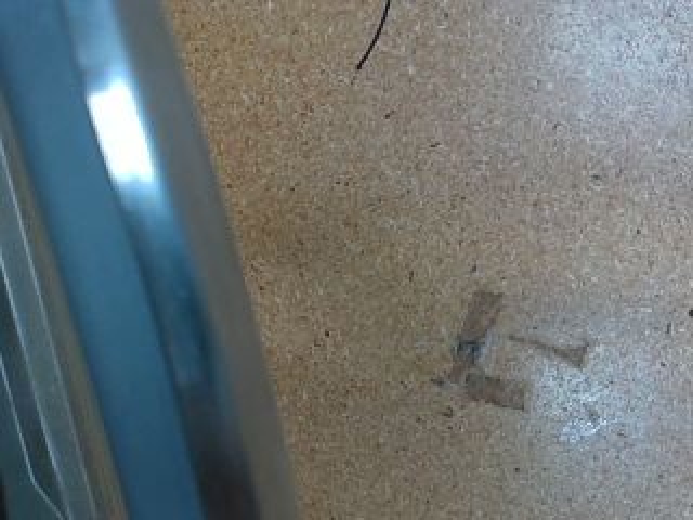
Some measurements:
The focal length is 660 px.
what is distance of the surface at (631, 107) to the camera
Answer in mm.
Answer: 236mm
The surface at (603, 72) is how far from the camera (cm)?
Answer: 23.7cm
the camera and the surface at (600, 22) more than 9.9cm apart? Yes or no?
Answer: yes
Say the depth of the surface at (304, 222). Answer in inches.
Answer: 10.7in
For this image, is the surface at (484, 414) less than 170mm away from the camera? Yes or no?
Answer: no
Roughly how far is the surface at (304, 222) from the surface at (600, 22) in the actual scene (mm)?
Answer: 133mm
